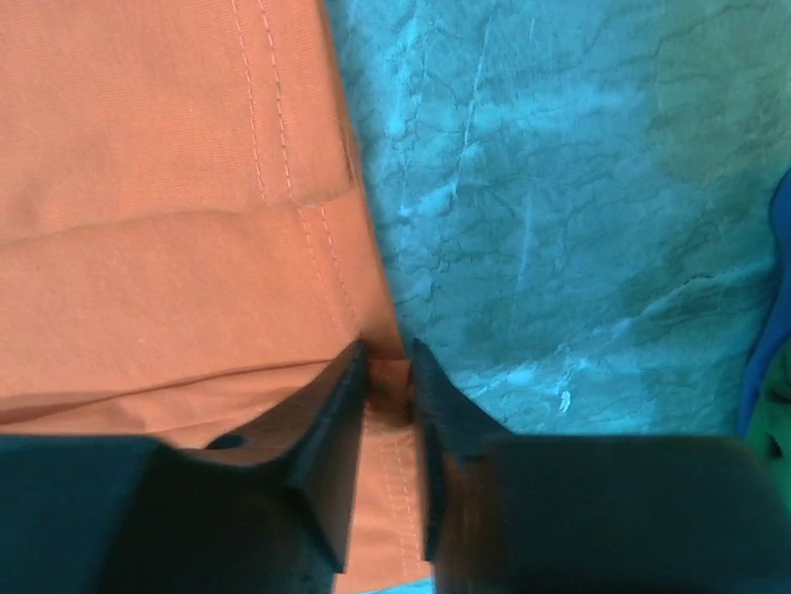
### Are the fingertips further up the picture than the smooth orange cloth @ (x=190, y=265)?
no

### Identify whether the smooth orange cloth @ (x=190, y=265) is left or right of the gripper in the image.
left

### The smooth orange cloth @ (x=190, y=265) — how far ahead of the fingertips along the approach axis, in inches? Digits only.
0.5

